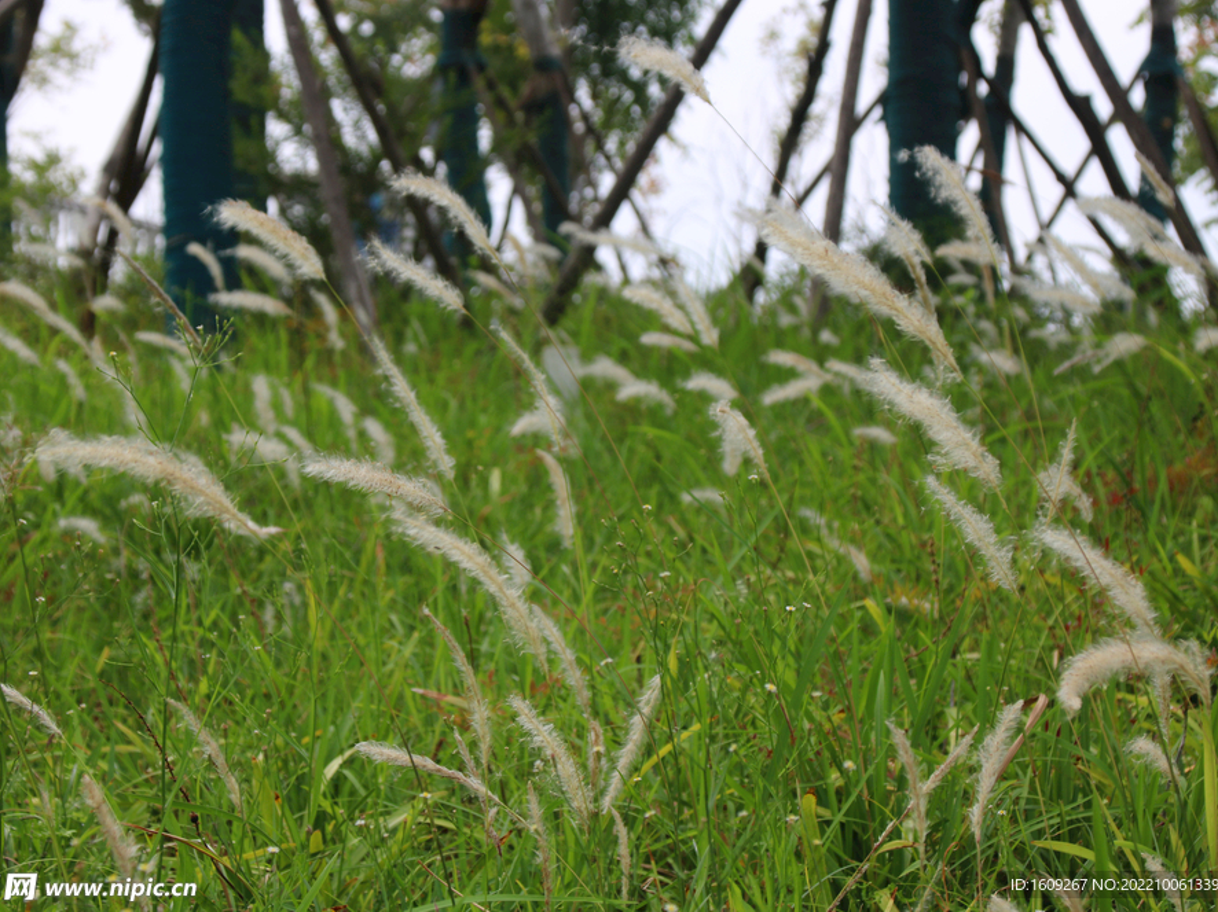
**Question:** How far does the camera sit from the wooden support pole at [986, 147]?
**Answer:** The image puts the wooden support pole at [986, 147] at a depth of 4.06 meters.

**Question:** Estimate the distance from the camera to the point at [362, 175].
**Answer:** In camera coordinates, the point at [362, 175] has a depth of 4.90 meters.

**Question:** What distance separates the point at [106, 561] from the camera?
**Answer:** The range from the camera to the point at [106, 561] is 2.18 meters.

**Question:** Give me the direct distance from the point at [362, 175] to the wooden support pole at [986, 147].
**Answer:** From the point at [362, 175] to the wooden support pole at [986, 147] it is 2.77 meters.

**Question:** quick check: the point at [202, 172] or the point at [705, 523] closer to cam?
**Answer:** Looking at the point at [202, 172] and the point at [705, 523], what sits nearer the lens is the point at [705, 523].

**Question:** How far is the point at [705, 523] from the point at [202, 172]?
**Answer:** Measured in 3D, the distance from the point at [705, 523] to the point at [202, 172] is 2.66 meters.

